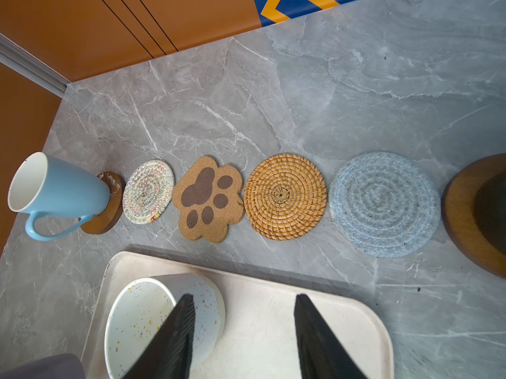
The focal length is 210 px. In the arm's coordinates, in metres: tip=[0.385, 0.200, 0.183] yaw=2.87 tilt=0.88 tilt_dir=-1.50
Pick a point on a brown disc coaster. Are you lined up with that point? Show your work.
Brown disc coaster: at (285, 188)
Going straight down, the gripper lands at: (301, 280)
Gap right in the picture ≈ -0.010 m
Gap up in the picture ≈ 0.103 m
Picture right, in the arm's axes = (cos(yaw), sin(yaw)) = (cos(2.87), sin(2.87)) = (-0.963, 0.268)
Picture up, in the arm's axes = (-sin(yaw), cos(yaw)) = (-0.268, -0.963)
Move = gap right · picture right + gap up · picture up = -0.010 · (-0.963, 0.268) + 0.103 · (-0.268, -0.963) = (-0.018, -0.102) m
Goal = tip + move = (0.385, 0.200) + (-0.018, -0.102) = (0.367, 0.098) m
Distance to move = √((-0.018)² + (-0.102)²) = 0.104 m
Lined up (within 0.02 m)? 0.104 ≥ 0.02, so no
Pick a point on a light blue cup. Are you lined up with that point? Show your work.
Light blue cup: at (53, 188)
Going straight down, the gripper lands at: (301, 280)
Gap right in the picture ≈ -0.313 m
Gap up in the picture ≈ 0.112 m
Picture right, in the arm's axes = (cos(yaw), sin(yaw)) = (cos(2.87), sin(2.87)) = (-0.963, 0.268)
Picture up, in the arm's axes = (-sin(yaw), cos(yaw)) = (-0.268, -0.963)
Move = gap right · picture right + gap up · picture up = -0.313 · (-0.963, 0.268) + 0.112 · (-0.268, -0.963) = (0.271, -0.192) m
Goal = tip + move = (0.385, 0.200) + (0.271, -0.192) = (0.656, 0.008) m
Distance to move = √(0.271² + (-0.192)²) = 0.332 m
Lined up (within 0.02 m)? 0.332 ≥ 0.02, so no
